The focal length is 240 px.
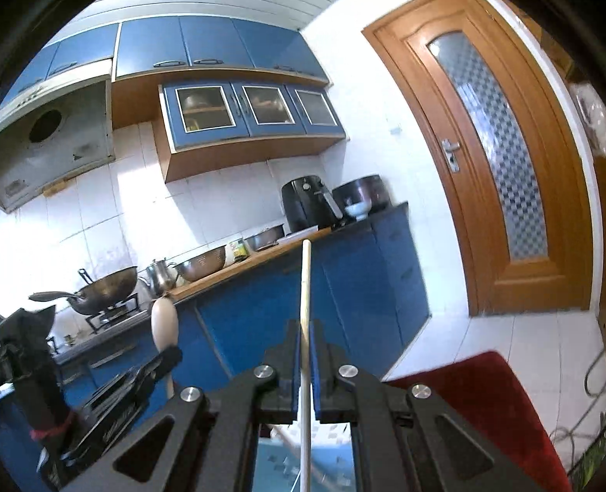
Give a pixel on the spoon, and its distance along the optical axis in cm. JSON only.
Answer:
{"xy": [165, 320], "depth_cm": 18.3}

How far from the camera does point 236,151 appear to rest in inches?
43.21

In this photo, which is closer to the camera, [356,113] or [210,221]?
[210,221]

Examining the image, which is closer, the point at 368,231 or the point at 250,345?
the point at 250,345

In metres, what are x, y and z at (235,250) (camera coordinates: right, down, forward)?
(-0.331, 0.019, 1.147)

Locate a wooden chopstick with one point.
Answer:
(306, 275)

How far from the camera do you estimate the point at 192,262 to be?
0.75m

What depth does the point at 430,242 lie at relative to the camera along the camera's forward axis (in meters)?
1.31

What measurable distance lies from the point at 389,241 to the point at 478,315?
77.9 centimetres

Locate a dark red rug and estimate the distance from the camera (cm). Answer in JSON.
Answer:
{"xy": [488, 387], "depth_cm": 21.7}

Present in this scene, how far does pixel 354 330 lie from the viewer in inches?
37.51

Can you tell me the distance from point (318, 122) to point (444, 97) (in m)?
0.77

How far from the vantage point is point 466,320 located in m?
1.17

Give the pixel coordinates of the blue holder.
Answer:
(298, 473)

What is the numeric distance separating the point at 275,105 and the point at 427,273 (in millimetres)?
1365

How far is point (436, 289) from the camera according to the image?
1.35 m

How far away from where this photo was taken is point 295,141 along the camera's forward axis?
4.233 ft

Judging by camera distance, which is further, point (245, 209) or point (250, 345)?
point (245, 209)

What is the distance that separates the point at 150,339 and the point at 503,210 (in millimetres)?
1574

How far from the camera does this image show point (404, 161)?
1.27 meters

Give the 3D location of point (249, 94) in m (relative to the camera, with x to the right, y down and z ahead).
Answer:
(-0.278, -0.814, 1.061)
